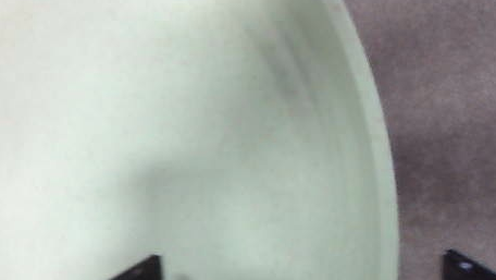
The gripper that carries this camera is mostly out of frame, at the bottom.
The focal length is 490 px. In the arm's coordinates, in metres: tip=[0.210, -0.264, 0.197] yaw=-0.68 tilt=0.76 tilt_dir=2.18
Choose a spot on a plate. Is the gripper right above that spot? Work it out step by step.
Plate: pixel (164, 148)
Going straight down, the gripper lands at: (301, 269)
Error right in the image ≈ -0.040 m
Error up in the image ≈ 0.031 m
Image right, in the arm's axes = (cos(yaw), sin(yaw)) = (cos(-0.68), sin(-0.68)) = (0.778, -0.629)
Image up, in the arm's axes = (-sin(yaw), cos(yaw)) = (0.629, 0.778)
Move = error right × image right + error up × image up = -0.040 × (0.778, -0.629) + 0.031 × (0.629, 0.778) = (-0.012, 0.049) m
Goal = tip + move = (0.210, -0.264) + (-0.012, 0.049) = (0.198, -0.215) m
Distance to move = √((-0.012)² + 0.049²) = 0.050 m
Lined up (within 0.02 m)? 0.050 ≥ 0.02, so no
